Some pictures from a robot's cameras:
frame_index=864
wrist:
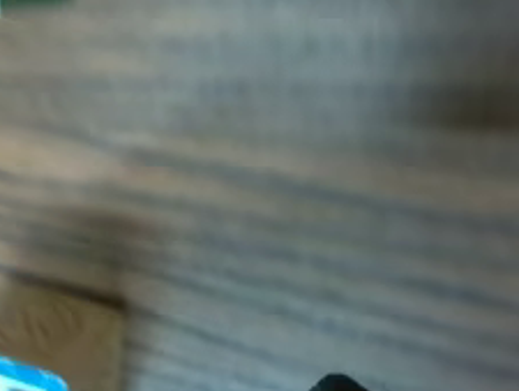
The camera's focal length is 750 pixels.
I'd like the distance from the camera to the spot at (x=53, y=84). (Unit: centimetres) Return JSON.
{"estimate_cm": 14.9}

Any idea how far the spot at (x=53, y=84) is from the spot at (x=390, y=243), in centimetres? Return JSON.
{"estimate_cm": 7.2}

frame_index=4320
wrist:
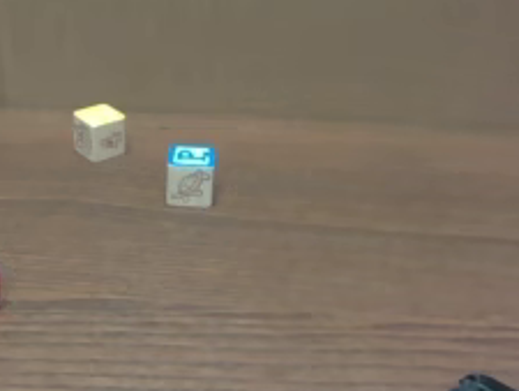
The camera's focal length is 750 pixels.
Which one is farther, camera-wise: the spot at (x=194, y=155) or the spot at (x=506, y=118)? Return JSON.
{"estimate": "spot at (x=506, y=118)"}

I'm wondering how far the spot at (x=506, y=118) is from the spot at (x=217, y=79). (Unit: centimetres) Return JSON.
{"estimate_cm": 23.1}

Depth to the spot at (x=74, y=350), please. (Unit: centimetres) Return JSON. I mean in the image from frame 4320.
{"estimate_cm": 37.1}

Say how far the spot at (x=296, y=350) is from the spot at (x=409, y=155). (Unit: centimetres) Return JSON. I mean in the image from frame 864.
{"estimate_cm": 4.4}

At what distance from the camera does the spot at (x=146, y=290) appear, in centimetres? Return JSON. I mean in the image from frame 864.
{"estimate_cm": 15.8}

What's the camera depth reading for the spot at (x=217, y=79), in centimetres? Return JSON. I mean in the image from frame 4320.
{"estimate_cm": 62.2}

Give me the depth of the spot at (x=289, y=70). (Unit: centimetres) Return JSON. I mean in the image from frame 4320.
{"estimate_cm": 62.2}

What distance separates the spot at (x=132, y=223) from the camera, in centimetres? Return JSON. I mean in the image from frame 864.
{"estimate_cm": 15.4}

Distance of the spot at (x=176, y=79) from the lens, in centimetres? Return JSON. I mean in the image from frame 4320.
{"estimate_cm": 62.0}

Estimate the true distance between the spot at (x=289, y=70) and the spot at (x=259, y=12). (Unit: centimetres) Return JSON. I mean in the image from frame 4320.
{"estimate_cm": 5.4}

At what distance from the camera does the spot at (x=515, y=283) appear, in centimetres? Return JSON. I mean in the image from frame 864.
{"estimate_cm": 14.4}

